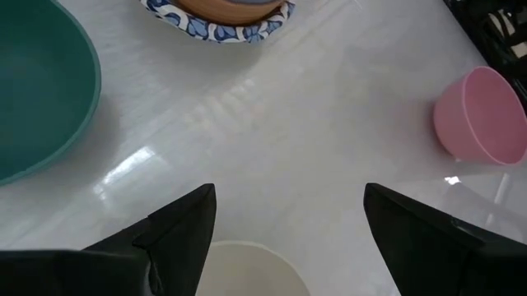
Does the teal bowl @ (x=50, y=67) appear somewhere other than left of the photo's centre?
no
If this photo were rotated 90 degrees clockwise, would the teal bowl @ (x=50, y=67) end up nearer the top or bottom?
top
